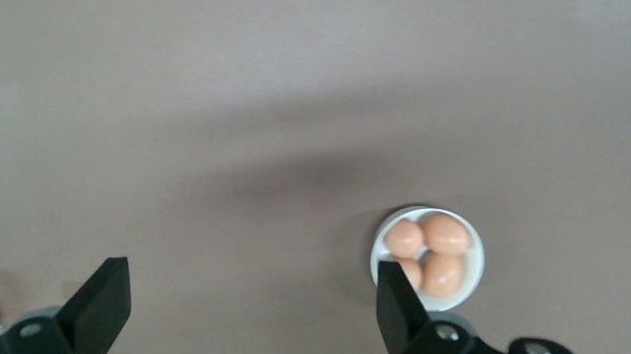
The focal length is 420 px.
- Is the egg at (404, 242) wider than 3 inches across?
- no
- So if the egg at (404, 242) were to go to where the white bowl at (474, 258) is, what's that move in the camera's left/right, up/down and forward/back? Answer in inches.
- right 3.3 inches, down 0.9 inches, forward 0.7 inches
